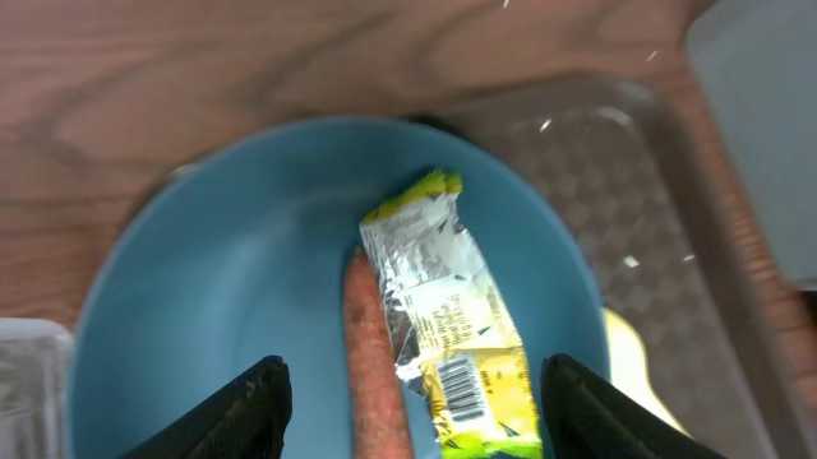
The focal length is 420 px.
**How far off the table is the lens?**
It's 21.2 centimeters up.

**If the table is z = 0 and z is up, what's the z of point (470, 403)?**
It's 3.1 centimeters up.

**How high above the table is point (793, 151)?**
It's 2.9 centimeters up.

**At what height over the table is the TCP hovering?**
The drop is 11.2 centimeters.

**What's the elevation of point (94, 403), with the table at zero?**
Its height is 4.3 centimeters.

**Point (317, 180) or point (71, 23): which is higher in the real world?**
Point (317, 180) is higher.

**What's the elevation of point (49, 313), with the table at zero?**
Its height is 0.0 centimeters.

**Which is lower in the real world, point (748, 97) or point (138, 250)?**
Point (748, 97) is lower.

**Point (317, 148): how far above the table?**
Its height is 3.9 centimeters.

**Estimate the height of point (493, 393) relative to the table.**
Its height is 3.3 centimeters.

